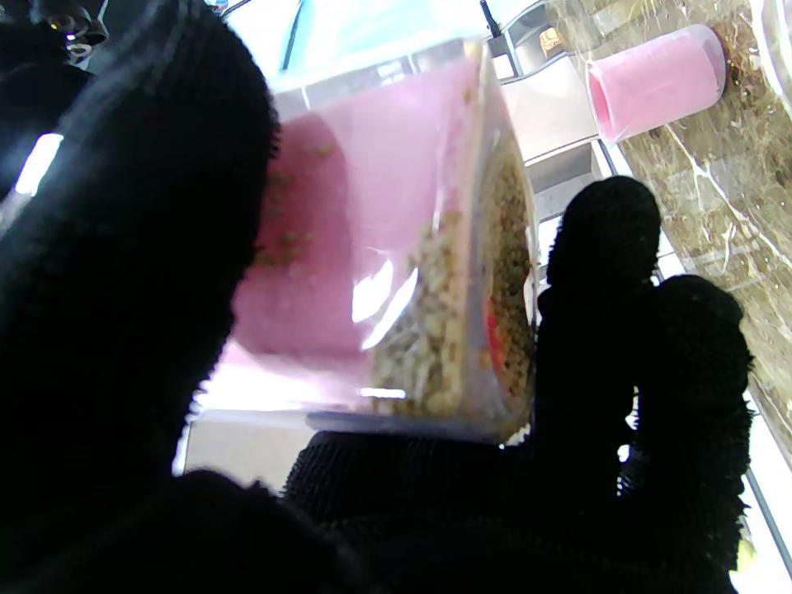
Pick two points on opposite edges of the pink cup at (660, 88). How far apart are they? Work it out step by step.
Actual size ≈ 5.5 cm
Opposite edges: (644, 44), (672, 120)
Apparent size = √((672 − 644)² + (120 − 44)²) = 81 px
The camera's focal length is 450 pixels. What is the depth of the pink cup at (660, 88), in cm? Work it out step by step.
Distance from the camera = focal length × actual size ÷ apparent size = 450 × 5.5 ÷ 81 = 30.6 cm
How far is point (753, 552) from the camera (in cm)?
46.6
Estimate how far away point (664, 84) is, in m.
0.303
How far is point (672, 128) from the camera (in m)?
0.415
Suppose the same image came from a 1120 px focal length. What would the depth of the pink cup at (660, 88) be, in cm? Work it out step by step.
Distance from the camera = focal length × actual size ÷ apparent size = 1120 × 5.5 ÷ 81 = 76.0 cm
